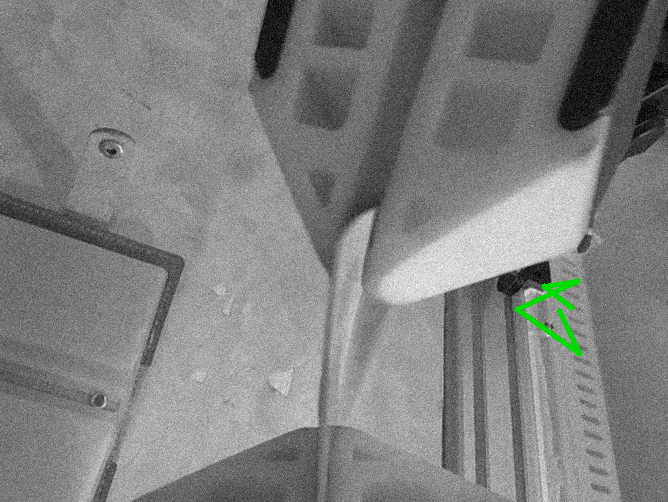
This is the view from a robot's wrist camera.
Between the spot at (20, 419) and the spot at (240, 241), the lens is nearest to the spot at (20, 419).
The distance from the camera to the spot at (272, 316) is 28 cm.
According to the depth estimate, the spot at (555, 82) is 7 cm from the camera.
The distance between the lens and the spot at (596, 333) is 40 cm.
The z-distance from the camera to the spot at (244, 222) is 30 cm.
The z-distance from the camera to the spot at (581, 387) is 37 cm.
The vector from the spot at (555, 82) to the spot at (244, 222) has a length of 24 cm.
